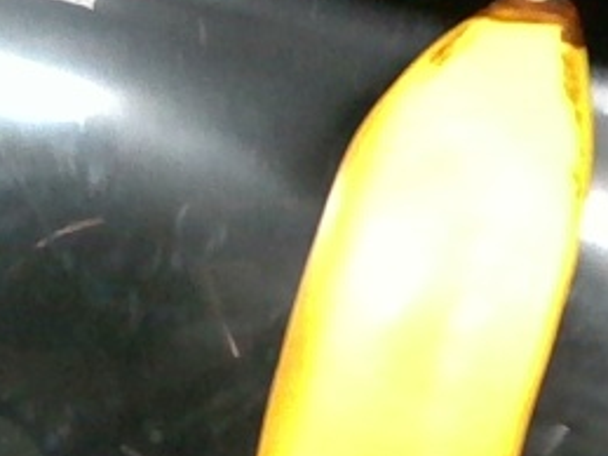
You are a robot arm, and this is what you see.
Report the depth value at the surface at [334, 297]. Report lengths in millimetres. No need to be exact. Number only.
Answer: 110
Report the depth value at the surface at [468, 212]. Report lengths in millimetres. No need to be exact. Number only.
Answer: 109
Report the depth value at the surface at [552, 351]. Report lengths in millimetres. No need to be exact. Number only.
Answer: 158
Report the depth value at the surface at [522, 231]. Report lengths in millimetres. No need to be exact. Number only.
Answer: 109
